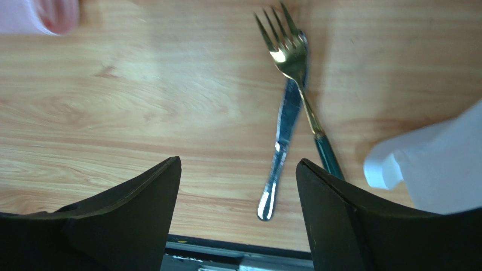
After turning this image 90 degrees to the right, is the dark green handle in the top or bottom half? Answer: bottom
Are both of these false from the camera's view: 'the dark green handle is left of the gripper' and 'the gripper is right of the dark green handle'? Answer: yes
